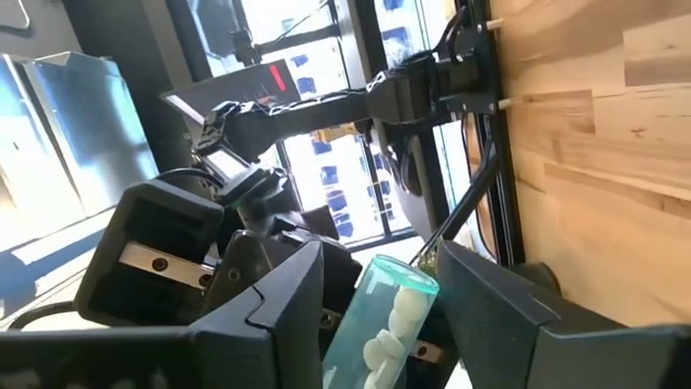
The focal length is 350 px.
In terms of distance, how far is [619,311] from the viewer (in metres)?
0.37

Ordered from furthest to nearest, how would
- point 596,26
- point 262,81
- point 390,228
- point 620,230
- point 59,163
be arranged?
point 390,228 > point 59,163 > point 262,81 > point 620,230 > point 596,26

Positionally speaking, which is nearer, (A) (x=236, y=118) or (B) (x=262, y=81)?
(A) (x=236, y=118)

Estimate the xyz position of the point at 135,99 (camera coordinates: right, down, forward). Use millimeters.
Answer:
(-1929, -846, 3090)

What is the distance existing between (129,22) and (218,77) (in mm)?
2926

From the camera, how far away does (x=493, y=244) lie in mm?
654

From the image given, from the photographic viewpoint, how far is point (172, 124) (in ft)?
10.33

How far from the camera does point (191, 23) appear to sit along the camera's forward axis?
3101 millimetres

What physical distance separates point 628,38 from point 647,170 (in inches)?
4.28

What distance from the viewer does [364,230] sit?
396.5cm

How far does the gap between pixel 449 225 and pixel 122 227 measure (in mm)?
483

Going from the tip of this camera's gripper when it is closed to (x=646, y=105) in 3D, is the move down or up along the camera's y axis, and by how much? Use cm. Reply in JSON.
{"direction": "up", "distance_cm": 9.0}

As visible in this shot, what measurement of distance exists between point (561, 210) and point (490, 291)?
42.5 cm

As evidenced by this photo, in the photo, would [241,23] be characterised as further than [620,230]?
Yes

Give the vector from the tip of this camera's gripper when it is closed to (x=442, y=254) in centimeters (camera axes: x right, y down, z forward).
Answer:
(1.5, -0.1, -0.8)

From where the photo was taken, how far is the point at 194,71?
124.76 inches

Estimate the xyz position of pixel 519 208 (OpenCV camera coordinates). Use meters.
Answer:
(0.263, 0.020, 0.548)

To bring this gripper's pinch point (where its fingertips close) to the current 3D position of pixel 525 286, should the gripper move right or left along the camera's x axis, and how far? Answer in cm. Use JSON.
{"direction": "right", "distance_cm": 2.7}

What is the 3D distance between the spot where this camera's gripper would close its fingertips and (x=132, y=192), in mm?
119

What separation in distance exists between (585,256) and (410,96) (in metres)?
0.30

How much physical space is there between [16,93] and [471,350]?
2.93 meters

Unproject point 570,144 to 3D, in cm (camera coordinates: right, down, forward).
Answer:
(24.0, -5.6, 38.3)

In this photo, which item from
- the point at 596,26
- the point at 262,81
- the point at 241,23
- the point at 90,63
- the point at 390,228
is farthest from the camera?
the point at 390,228

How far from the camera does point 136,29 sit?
9.887 feet

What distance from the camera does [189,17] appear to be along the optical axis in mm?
3092

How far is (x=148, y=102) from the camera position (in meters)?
3.10

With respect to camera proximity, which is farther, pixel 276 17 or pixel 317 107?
pixel 276 17
